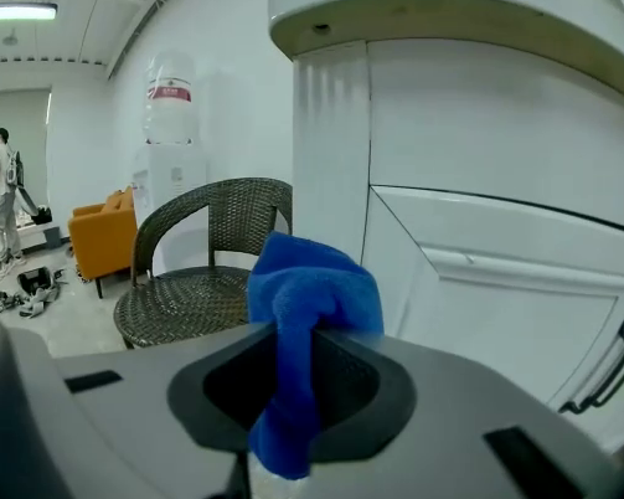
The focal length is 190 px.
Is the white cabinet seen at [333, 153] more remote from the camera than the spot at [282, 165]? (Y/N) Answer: N.
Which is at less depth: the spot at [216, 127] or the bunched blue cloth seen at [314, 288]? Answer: The bunched blue cloth seen at [314, 288].
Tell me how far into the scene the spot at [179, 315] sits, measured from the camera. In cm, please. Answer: About 34.4 centimetres.
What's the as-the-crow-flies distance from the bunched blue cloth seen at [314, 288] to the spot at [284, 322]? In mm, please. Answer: About 24 millimetres.
